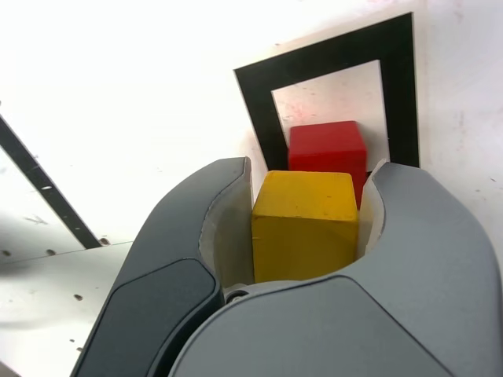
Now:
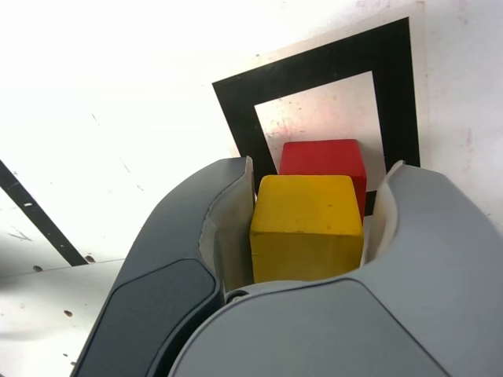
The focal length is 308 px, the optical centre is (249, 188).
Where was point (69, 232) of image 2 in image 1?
[85, 215]
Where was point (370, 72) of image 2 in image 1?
[377, 61]
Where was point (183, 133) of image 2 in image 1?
[203, 117]
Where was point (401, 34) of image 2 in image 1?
[405, 27]
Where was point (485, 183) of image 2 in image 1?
[475, 162]
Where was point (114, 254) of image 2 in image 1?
[128, 236]
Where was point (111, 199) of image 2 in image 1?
[129, 181]
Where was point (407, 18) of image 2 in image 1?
[411, 13]
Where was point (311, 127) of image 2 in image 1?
[322, 111]
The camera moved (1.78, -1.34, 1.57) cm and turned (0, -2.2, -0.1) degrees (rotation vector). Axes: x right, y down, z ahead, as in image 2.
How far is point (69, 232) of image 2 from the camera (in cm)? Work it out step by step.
In image 1: (85, 215)
Lens distortion: small
Without the rotation = (85, 215) rotated by (0, 2.2, 0.1) degrees = (100, 214)
Parallax in x = 100 - 69 = 31 px
Pixels from centre = 100 - 249 = -149 px
Depth = (focal length × move right - pixels from centre × move ahead) / parallax = (308 × 1.78 - (-149) × 1.57) / 31 = (548.24 - (-233.93)) / 31 = 782.17 / 31 = 25.2 cm
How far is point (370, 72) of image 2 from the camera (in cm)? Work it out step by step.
In image 1: (377, 61)
Lens distortion: small
Without the rotation = (377, 61) rotated by (0, 2.2, 0.1) degrees = (391, 59)
Parallax in x = 391 - 370 = 21 px
Pixels from centre = 391 - 249 = 142 px
Depth = (focal length × move right - pixels from centre × move ahead) / parallax = (308 × 1.78 - 142 × 1.57) / 21 = (548.24 - 222.94) / 21 = 325.3 / 21 = 15.5 cm
